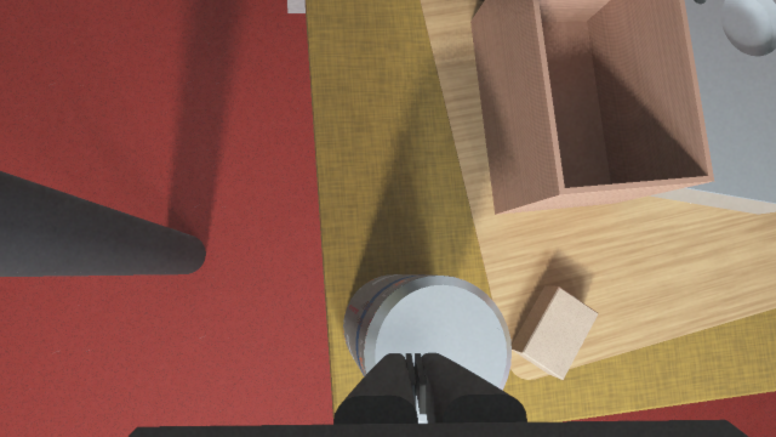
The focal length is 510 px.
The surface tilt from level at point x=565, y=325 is 0°.
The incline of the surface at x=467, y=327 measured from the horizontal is 0°.
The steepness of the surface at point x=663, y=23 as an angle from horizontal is 90°.
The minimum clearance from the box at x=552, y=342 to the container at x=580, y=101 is 5.3 centimetres.
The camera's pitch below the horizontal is 79°.
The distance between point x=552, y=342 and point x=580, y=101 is 17.5 centimetres.
